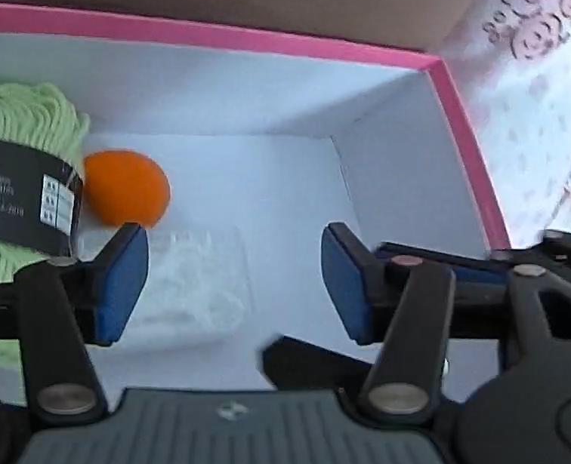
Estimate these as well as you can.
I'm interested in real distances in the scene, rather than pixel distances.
<question>distance from pixel 524,195 to pixel 140,176?</question>
<answer>0.274 m</answer>
<question>Need depth of pixel 326,173 from the camera.</question>
<answer>0.384 m</answer>
<question>Let me know the depth of pixel 182,303.</question>
<answer>0.271 m</answer>
